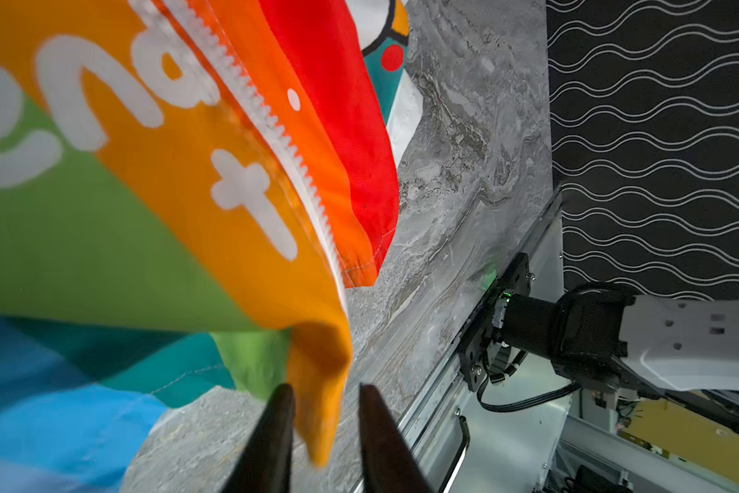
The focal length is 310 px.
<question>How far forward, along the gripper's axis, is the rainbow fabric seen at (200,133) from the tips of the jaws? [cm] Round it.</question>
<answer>3 cm or so.</answer>
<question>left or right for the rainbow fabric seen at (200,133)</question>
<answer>I'd say left.</answer>
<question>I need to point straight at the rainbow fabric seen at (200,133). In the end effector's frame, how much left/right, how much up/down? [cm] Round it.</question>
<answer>You'd move 4 cm to the left and 7 cm up.</answer>
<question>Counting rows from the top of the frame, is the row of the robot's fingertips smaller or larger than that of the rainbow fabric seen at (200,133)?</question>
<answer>The row number is larger for the robot's fingertips.</answer>
